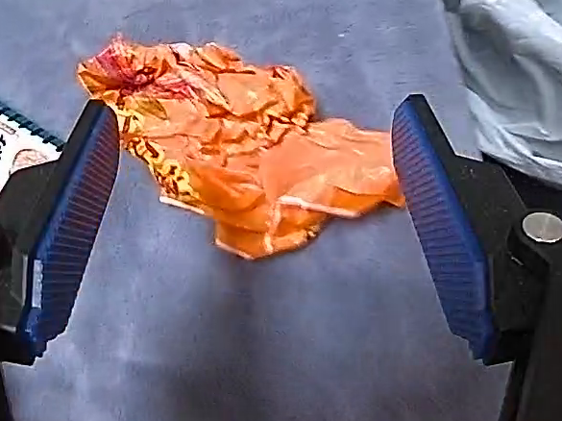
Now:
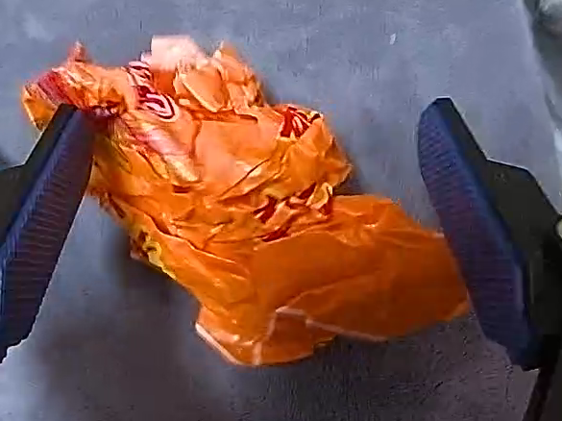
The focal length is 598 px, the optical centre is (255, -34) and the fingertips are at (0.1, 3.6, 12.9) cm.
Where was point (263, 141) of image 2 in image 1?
[259, 84]
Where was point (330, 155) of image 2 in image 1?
[303, 92]
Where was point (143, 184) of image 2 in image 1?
[175, 124]
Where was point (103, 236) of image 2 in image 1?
[138, 186]
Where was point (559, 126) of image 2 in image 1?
[482, 98]
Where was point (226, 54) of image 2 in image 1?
[223, 47]
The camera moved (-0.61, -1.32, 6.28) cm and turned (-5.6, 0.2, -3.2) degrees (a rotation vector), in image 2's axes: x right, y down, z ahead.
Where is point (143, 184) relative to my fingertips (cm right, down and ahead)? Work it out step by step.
Match in image 1: (175, 124)
Lens distortion: significant, but it mostly cancels in the depth
Corrected for the turn = (175, 124) rotated by (5.6, -0.2, 3.2) degrees = (168, 58)
Parallax in y = 58 - 184 = -126 px
Pixels from centre = 58 - (-34) = 92 px
Depth = (focal length * move down - pixels from centre * move ahead) / parallax = (598 * (-1.32) - 92 * 6.28) / (-126) = (-789.36 - 577.76) / (-126) = -1367.12 / (-126) = 10.9 cm
Right of the camera ~ -2.2 cm
Down from the camera ~ 4.2 cm
From the fingertips = (right, down, depth) - fingertips = (-2.2, 4.2, 10.9) - (0.1, 3.6, 12.9) = (-2.3, 0.6, -2.0) cm
Between the fingers? maybe
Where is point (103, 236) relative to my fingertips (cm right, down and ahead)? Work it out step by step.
Match in image 1: (138, 186)
Lens distortion: too large to triangulate
Depth ~ 13.5 cm
Right of the camera ~ -3.8 cm
Down from the camera ~ 6.8 cm
From the fingertips = (right, down, depth) - fingertips = (-3.8, 6.8, 13.5) - (0.1, 3.6, 12.9) = (-3.9, 3.2, 0.6) cm
Between the fingers? no
